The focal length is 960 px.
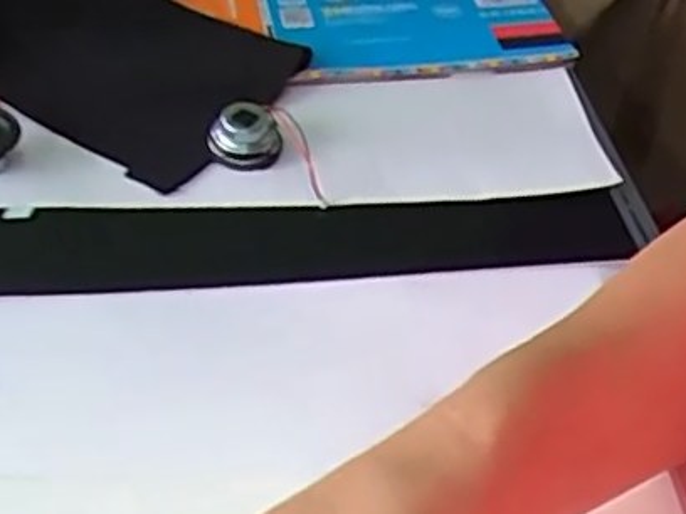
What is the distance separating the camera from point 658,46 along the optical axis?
704 millimetres

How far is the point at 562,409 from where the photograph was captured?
273 mm

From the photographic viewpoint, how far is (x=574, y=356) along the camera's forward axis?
287 millimetres

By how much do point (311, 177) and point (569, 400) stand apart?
7.75 inches

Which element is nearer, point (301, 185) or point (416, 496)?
point (416, 496)

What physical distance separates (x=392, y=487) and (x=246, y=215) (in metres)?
0.235

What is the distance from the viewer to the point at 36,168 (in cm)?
46.5

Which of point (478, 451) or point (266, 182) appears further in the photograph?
point (266, 182)

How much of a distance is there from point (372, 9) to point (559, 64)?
115 millimetres

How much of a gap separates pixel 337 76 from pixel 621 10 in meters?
0.259

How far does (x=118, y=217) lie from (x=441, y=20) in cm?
22.9

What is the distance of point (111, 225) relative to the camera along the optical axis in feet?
1.449

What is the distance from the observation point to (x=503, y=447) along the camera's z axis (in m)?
0.252

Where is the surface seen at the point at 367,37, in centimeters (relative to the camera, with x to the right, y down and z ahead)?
(1.4, -12.4, 54.7)

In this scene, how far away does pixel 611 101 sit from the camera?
0.724 metres

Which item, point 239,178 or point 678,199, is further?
point 678,199

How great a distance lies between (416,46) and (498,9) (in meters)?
0.065

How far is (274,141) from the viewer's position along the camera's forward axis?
0.466m

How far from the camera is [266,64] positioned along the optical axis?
1.742 feet

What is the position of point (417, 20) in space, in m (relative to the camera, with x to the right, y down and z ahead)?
(0.043, -0.135, 0.554)

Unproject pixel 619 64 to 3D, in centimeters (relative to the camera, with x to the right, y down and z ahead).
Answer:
(19.9, -13.9, 70.1)

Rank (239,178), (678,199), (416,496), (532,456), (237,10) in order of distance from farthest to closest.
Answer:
(678,199), (237,10), (239,178), (532,456), (416,496)

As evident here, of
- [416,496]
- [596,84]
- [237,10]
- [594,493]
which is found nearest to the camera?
[416,496]
